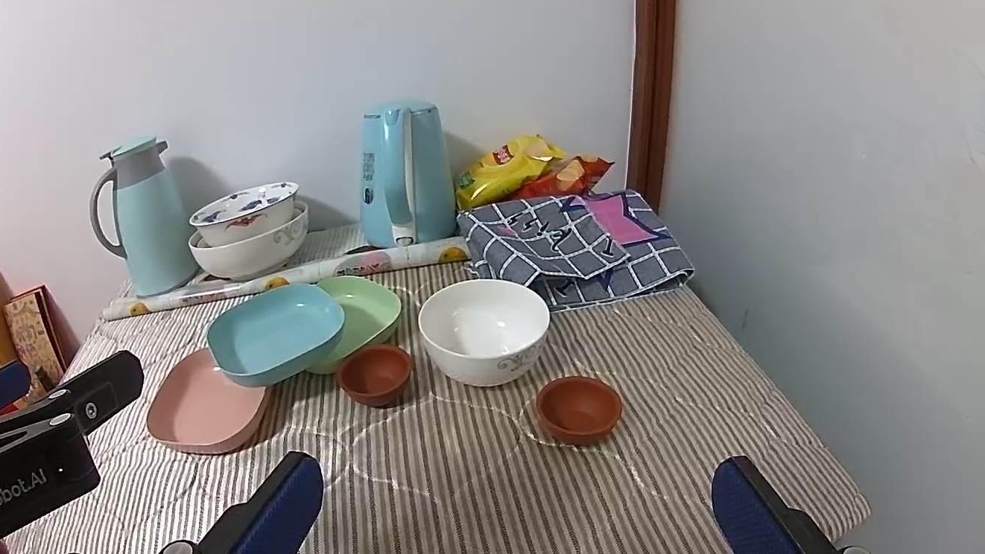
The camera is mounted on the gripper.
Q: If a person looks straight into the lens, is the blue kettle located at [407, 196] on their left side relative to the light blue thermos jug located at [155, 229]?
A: yes
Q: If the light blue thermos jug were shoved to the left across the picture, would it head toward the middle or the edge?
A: the edge
